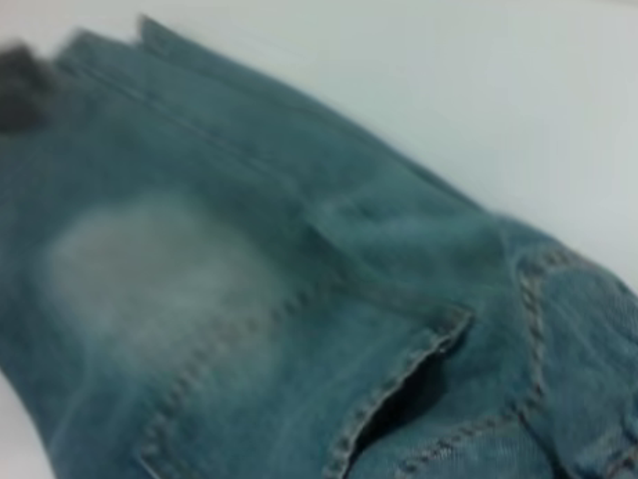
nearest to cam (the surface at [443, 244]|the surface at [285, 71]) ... surface at [443, 244]
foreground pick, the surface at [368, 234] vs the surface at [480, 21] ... surface at [368, 234]
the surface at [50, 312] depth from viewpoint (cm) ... 44.2
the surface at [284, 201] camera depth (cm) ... 42.4
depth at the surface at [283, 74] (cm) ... 48.7
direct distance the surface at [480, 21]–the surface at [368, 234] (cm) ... 14.2
